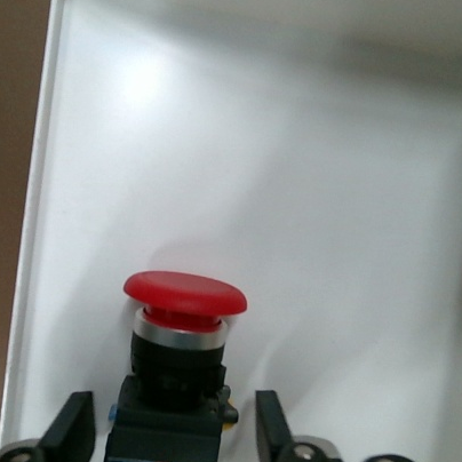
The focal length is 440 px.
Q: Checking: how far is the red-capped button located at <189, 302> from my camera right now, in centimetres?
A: 13.8 centimetres or so.
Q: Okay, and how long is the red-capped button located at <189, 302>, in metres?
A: Around 0.038 metres, longest side.
